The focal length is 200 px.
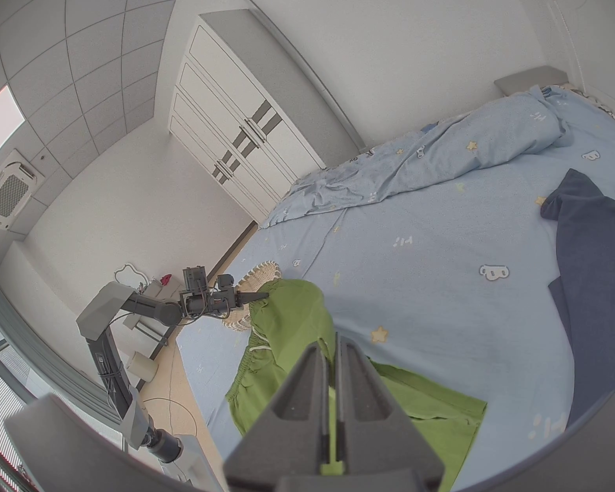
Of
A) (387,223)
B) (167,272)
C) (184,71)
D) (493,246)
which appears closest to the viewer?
(493,246)

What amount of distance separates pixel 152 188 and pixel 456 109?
402.9 centimetres

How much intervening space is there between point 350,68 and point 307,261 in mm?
1481

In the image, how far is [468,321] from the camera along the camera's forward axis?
0.820ft

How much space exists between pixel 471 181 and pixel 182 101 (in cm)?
235.3

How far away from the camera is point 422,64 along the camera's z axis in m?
0.905

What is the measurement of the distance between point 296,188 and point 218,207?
266.8cm

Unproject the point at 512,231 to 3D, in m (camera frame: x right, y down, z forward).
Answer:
(0.386, -0.024, 0.271)

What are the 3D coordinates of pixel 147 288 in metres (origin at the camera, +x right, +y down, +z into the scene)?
(-2.356, 0.631, 2.557)

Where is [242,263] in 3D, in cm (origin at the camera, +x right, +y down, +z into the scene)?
(-39.6, 10.4, 121.4)

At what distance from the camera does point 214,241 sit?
3450mm

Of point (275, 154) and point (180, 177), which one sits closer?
point (275, 154)

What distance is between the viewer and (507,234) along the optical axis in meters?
0.277

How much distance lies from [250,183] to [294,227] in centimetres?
127.7

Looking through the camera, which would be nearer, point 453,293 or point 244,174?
point 453,293

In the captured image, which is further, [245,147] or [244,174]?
[244,174]

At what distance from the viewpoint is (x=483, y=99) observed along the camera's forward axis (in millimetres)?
831

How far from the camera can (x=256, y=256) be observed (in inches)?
44.15

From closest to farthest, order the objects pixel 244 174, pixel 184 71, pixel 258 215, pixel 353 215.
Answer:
pixel 353 215 < pixel 184 71 < pixel 244 174 < pixel 258 215

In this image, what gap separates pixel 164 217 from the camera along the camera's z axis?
2.963 m

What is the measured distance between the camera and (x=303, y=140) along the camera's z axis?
132.6 cm

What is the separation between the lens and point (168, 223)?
118.08 inches

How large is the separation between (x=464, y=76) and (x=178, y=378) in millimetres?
3752
